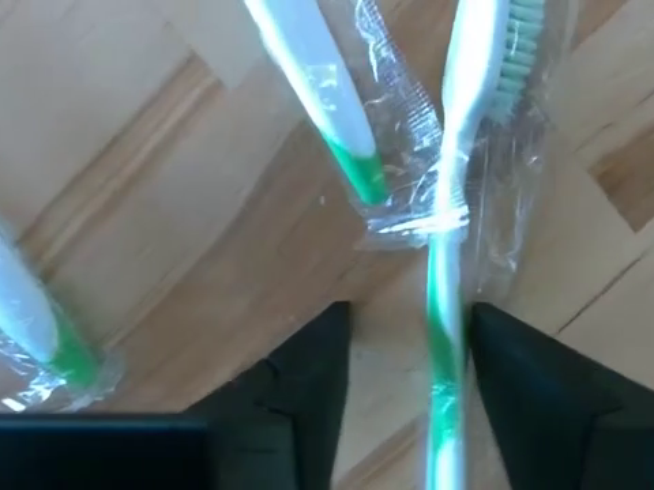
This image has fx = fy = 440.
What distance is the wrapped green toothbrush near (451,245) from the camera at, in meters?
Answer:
Its depth is about 0.093 meters.
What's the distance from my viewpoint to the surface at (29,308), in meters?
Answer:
Close to 0.097 meters.
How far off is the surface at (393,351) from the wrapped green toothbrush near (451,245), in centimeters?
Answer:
2.9 centimeters or so.
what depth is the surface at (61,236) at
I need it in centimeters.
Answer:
10.0 centimeters from the camera.
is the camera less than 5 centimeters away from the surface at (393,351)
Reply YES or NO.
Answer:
NO
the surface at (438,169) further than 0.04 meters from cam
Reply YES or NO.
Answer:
YES
